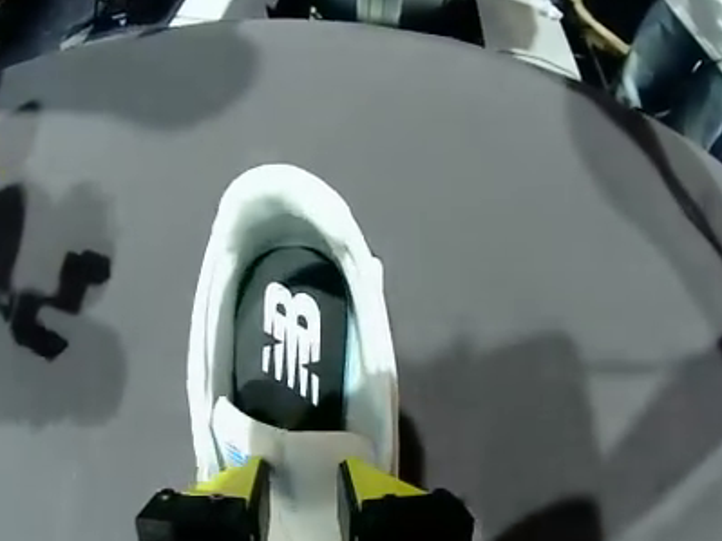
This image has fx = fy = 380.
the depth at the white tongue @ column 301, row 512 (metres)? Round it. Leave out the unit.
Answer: 0.11
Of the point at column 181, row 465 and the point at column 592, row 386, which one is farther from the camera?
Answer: point at column 592, row 386
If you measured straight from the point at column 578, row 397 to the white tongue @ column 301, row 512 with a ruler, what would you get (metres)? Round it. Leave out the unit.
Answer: 0.21
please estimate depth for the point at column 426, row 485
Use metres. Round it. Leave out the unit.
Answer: 0.21
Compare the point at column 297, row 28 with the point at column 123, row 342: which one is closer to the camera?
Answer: point at column 123, row 342
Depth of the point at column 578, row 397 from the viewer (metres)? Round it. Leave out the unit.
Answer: 0.23
